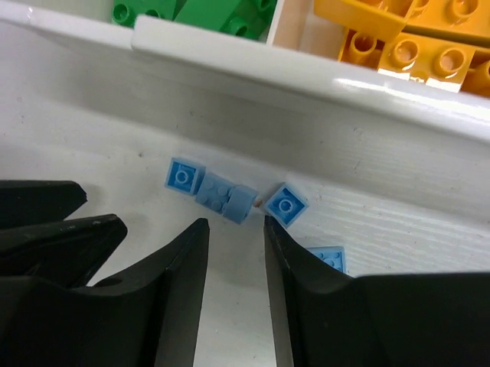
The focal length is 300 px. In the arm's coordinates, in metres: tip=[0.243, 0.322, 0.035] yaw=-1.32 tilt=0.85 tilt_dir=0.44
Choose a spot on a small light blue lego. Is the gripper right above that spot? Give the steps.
Small light blue lego: pixel (286, 204)
Going straight down, the gripper lands at: (237, 223)
Offset right in the picture ≈ 0.024 m
Offset up in the picture ≈ 0.010 m
Picture right, in the arm's axes = (cos(yaw), sin(yaw)) = (cos(-1.32), sin(-1.32)) = (0.248, -0.969)
Picture up, in the arm's axes = (-sin(yaw), cos(yaw)) = (0.969, 0.248)
Move = offset right * picture right + offset up * picture up = 0.024 * (0.248, -0.969) + 0.010 * (0.969, 0.248) = (0.016, -0.021) m
Target = tip + move = (0.243, 0.322) + (0.016, -0.021) = (0.259, 0.301) m
Length of the move = sqrt(0.016^2 + (-0.021)^2) = 0.026 m
Lined up (within 0.02 m)? 0.026 >= 0.02, so no
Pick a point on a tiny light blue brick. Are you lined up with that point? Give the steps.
Tiny light blue brick: pixel (186, 173)
Going straight down, the gripper lands at: (237, 223)
Offset right in the picture ≈ -0.024 m
Offset up in the picture ≈ 0.026 m
Picture right, in the arm's axes = (cos(yaw), sin(yaw)) = (cos(-1.32), sin(-1.32)) = (0.248, -0.969)
Picture up, in the arm's axes = (-sin(yaw), cos(yaw)) = (0.969, 0.248)
Move = offset right * picture right + offset up * picture up = -0.024 * (0.248, -0.969) + 0.026 * (0.969, 0.248) = (0.019, 0.030) m
Target = tip + move = (0.243, 0.322) + (0.019, 0.030) = (0.262, 0.352) m
Length of the move = sqrt(0.019^2 + 0.030^2) = 0.036 m
Lined up (within 0.02 m)? 0.036 >= 0.02, so no
